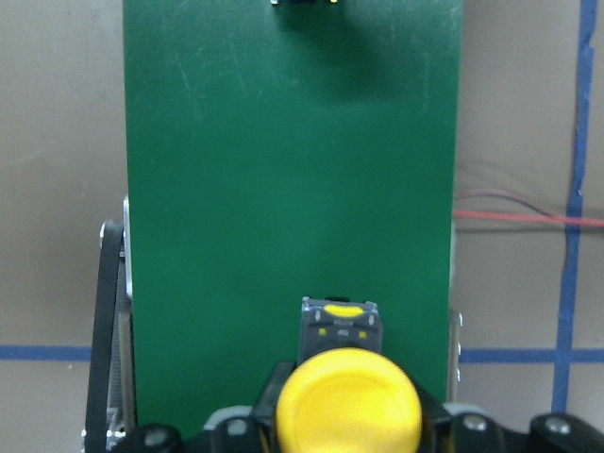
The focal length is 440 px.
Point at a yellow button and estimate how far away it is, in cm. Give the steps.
Location: (346, 401)
Edges: (278, 400), (418, 400)
Size in the image = 418 - 278 = 140 px
True size: about 3.8 cm
Distance from the camera = focal length * true size / size in the image = 440 * 3.8 / 140 = 11.9 cm
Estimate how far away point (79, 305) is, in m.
0.280
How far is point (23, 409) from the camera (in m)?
0.287
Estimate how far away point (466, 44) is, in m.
0.262
